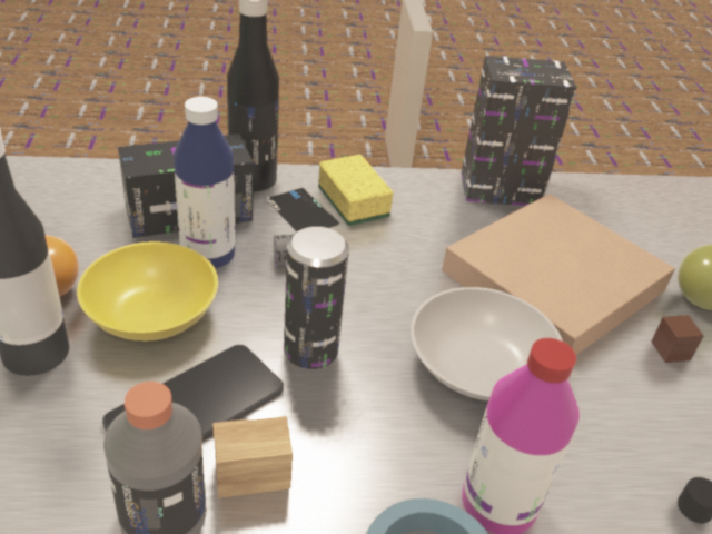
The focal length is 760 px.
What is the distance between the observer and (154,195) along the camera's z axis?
81.1 centimetres

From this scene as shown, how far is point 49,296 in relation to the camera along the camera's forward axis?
0.64 m

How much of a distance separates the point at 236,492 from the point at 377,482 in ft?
0.38

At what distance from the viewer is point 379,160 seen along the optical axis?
2.38 m

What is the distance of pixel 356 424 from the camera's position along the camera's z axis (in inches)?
26.25

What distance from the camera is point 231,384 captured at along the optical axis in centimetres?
67.8

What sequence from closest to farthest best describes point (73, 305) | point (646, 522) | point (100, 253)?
point (646, 522) < point (73, 305) < point (100, 253)

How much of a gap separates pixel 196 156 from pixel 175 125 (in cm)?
180.3

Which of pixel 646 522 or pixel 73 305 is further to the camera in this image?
pixel 73 305

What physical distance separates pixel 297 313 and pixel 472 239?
25.6cm

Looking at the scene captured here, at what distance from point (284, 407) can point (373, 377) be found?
0.09 meters

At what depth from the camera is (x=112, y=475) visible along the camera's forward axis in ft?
1.68

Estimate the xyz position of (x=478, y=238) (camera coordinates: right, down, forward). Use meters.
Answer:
(0.135, -0.031, 0.836)

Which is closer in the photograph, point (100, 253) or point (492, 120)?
point (100, 253)

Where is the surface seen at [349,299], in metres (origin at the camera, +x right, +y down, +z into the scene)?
(-0.006, 0.034, 0.791)

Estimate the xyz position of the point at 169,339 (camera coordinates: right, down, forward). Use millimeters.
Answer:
(-179, 70, 725)

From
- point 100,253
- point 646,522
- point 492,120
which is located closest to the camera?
point 646,522

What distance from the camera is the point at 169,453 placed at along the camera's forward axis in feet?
1.65

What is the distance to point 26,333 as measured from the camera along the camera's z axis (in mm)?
643

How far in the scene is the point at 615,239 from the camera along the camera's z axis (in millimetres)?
857

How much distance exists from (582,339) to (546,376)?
256 millimetres

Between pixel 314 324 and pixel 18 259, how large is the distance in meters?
0.25
